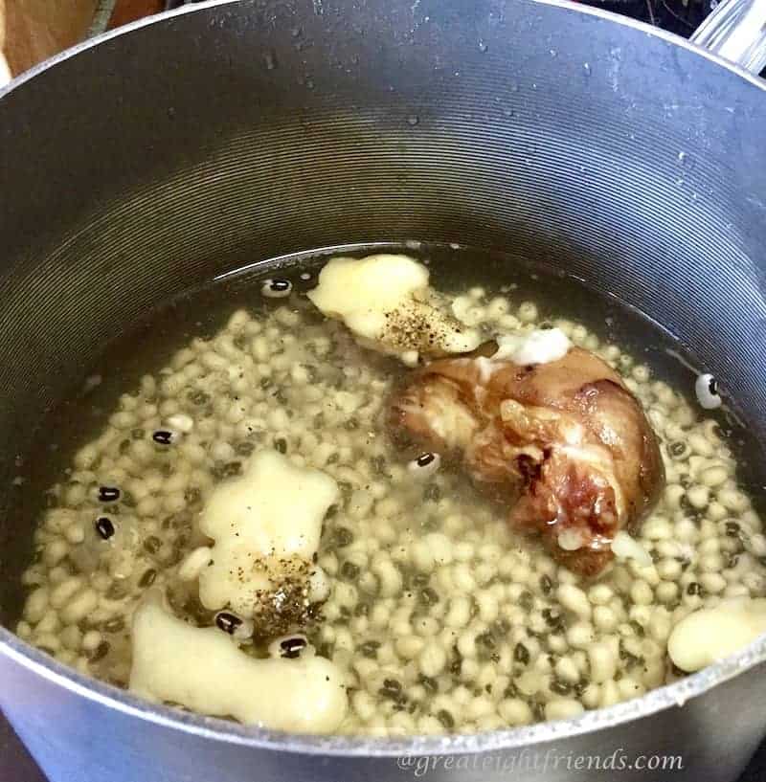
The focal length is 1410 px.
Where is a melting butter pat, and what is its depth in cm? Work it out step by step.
Location: (231, 677)
Edges: (133, 646), (344, 711)
Span in the image = √((344 - 133)² + (711 - 646)²) = 221 px
Real span ≈ 6.1 cm
Depth = focal length · real span / span in the image = 1410 · 6.1 / 221 = 38.9 cm
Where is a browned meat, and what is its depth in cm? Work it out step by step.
Location: (542, 445)
Edges: (416, 372), (649, 504)
Span in the image = √((649 - 416)² + (504 - 372)²) = 268 px
Real span ≈ 8.3 cm
Depth = focal length · real span / span in the image = 1410 · 8.3 / 268 = 43.7 cm
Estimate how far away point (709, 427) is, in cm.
47.7
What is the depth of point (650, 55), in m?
0.440
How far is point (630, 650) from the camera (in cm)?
42.1
